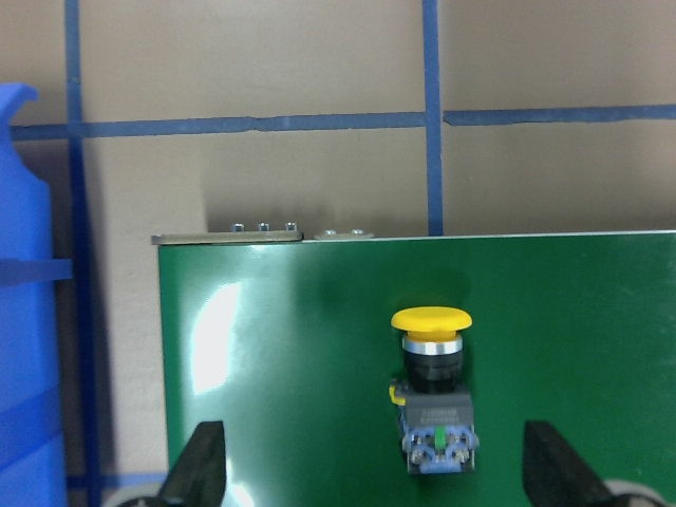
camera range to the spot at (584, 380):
0.268 metres
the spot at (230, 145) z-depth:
0.329 metres
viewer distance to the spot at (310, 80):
0.328 metres
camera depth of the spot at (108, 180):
0.330 metres
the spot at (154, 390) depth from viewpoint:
0.335 metres
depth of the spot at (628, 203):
0.332 metres
